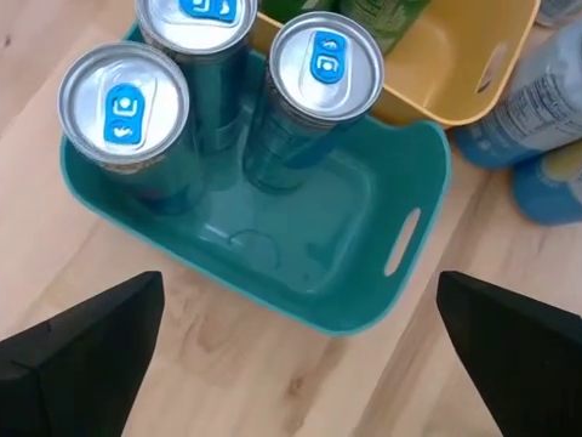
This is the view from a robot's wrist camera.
Suppose the green can at x=382, y=23 is slid to the right in the camera's view while the gripper stays still. Relative to the gripper, is the green can at x=382, y=23 moving away from it or toward it?
Answer:
away from it
If a function returns true when its first argument is farther from the camera, does `check(the blue-tabbed soda can at x=323, y=84, the green can at x=382, y=23)` return true?
Answer:
no
Would the green can at x=382, y=23 mostly fit inside a crop of the image's left half?
Answer:
no
